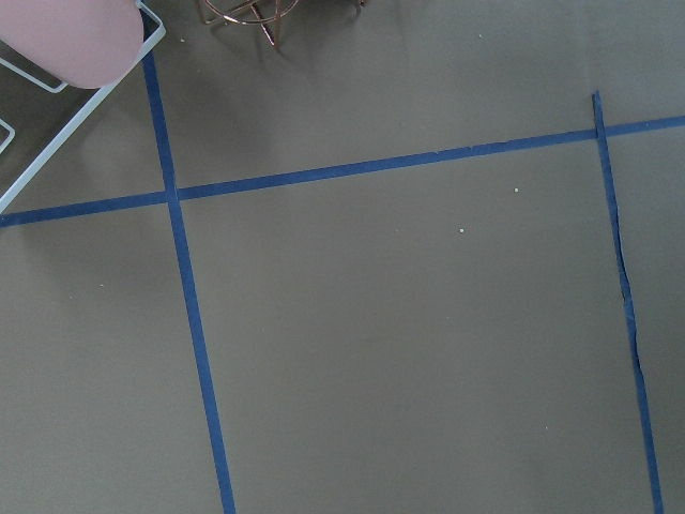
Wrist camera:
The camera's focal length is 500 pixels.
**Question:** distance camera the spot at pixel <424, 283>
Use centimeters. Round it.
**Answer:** About 45 cm

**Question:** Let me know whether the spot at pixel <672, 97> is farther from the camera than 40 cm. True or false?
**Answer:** True

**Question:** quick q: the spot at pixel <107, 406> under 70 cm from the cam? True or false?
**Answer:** True

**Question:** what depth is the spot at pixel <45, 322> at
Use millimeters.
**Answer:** About 399 mm

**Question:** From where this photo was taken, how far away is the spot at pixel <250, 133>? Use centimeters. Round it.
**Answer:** About 42 cm

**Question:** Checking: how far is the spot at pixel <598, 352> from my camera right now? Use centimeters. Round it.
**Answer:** About 47 cm

